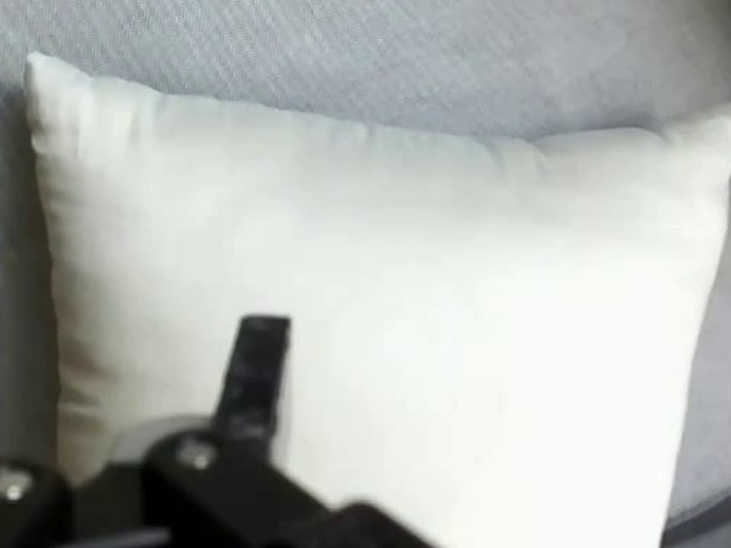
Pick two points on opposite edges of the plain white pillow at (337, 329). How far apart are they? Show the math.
Physical size ≈ 24.7 cm
Edges: (56, 308), (690, 356)
Size in pixels = sqrt((690 - 56)^2 + (356 - 308)^2) = 636 px
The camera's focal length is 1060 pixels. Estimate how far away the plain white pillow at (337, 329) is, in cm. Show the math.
Distance = focal length * physical size / size in pixels = 1060 * 24.7 / 636 = 41.2 cm
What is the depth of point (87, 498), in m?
0.116
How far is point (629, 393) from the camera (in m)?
0.407
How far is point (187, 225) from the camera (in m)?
0.379
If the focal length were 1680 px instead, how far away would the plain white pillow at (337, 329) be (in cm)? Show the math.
Distance = focal length * physical size / size in pixels = 1680 * 24.7 / 636 = 65.2 cm
